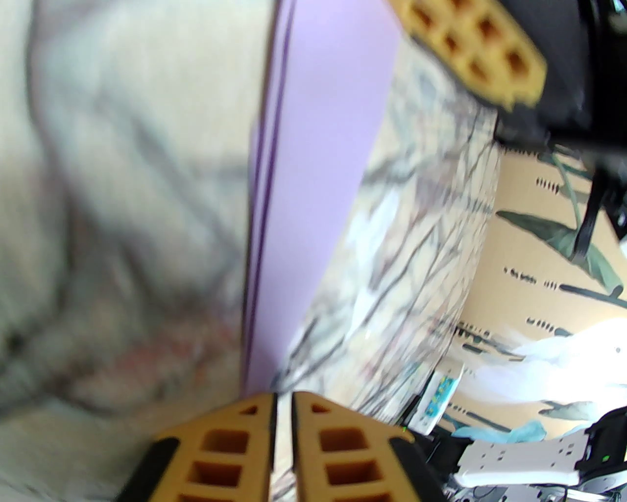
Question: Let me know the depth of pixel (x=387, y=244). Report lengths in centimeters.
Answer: About 12.3 centimeters.

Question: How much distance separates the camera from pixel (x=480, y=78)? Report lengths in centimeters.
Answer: About 7.8 centimeters.

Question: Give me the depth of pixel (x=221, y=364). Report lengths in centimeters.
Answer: About 7.1 centimeters.

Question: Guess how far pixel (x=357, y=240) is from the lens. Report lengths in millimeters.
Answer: About 102 millimeters.

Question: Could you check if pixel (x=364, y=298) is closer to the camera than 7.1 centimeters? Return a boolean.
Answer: False

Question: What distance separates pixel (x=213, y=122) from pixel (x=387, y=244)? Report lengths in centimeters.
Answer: About 9.1 centimeters.

